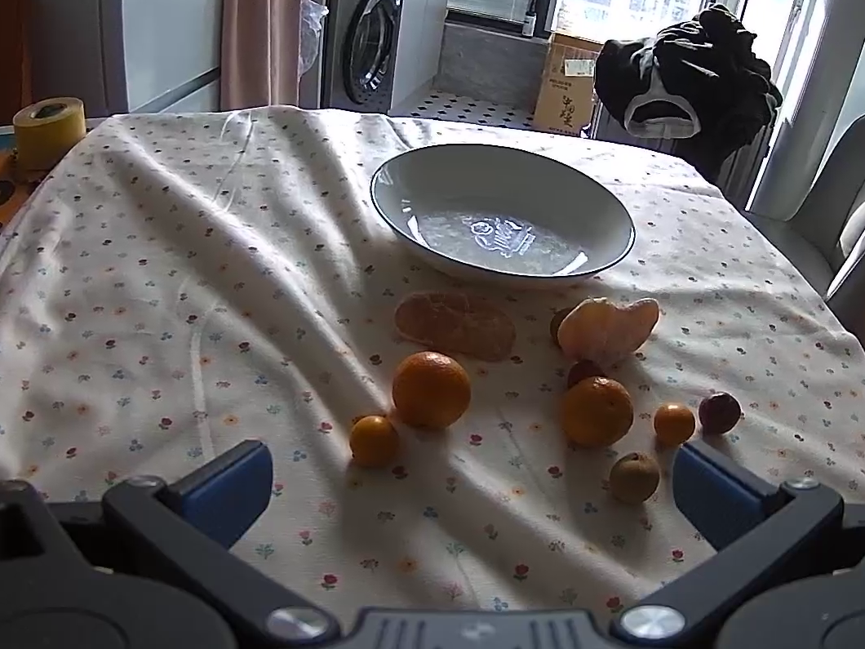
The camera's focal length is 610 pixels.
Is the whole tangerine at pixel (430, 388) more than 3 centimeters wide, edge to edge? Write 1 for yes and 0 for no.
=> 1
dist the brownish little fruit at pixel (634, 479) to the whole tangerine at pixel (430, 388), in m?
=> 0.115 meters
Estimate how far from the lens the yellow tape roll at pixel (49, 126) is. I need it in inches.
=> 18.5 inches
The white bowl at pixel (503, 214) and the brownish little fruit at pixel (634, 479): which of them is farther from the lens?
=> The white bowl
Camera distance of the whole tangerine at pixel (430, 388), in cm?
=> 30.4 centimeters
